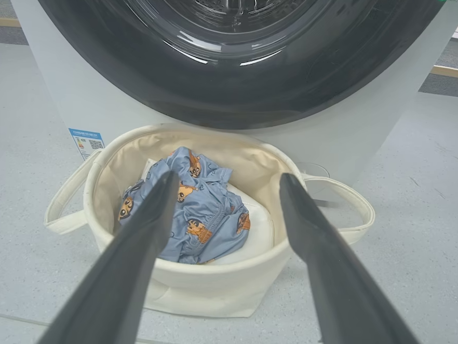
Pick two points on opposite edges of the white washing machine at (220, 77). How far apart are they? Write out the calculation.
Physical size ≈ 61.1 cm
Opposite edges: (43, 77), (425, 77)
Size in pixels = 425 - 43 = 382 px
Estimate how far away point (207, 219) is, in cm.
37.2
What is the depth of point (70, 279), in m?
0.455
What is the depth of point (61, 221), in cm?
34.7
